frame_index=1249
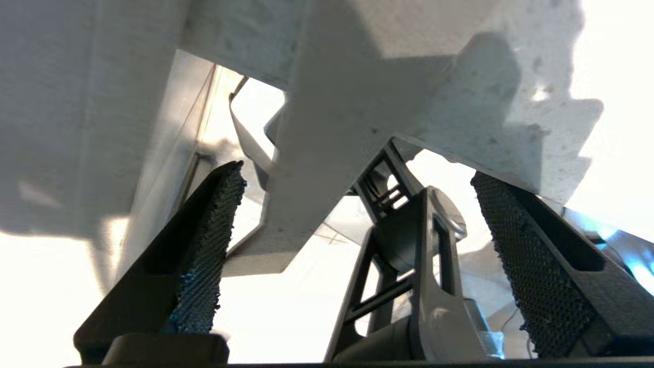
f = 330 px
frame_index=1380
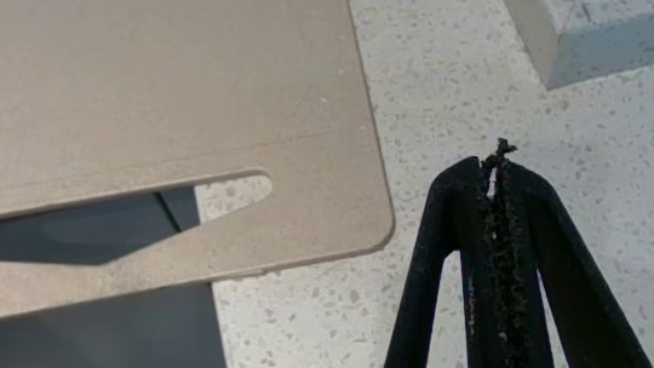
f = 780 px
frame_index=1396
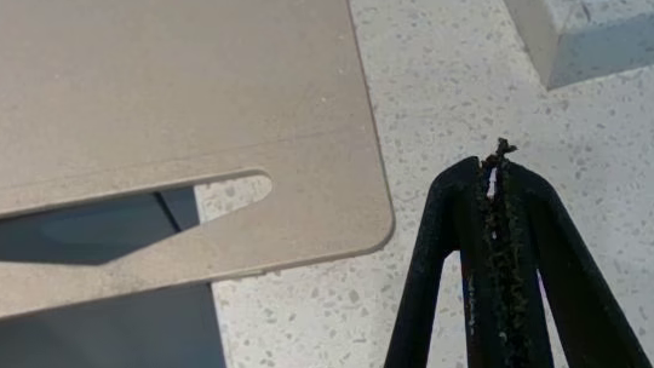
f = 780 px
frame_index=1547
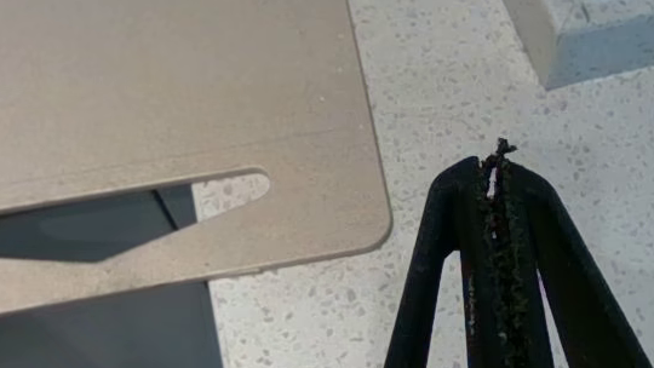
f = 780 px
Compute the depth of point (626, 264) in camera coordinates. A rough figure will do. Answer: 12 inches
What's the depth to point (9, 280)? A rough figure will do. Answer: 13 inches
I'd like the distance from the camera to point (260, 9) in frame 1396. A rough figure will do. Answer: 16 inches
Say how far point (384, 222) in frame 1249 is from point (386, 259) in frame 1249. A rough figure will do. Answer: 3 inches
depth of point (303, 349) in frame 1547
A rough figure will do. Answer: 12 inches
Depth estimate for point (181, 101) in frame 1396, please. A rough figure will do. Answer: 15 inches
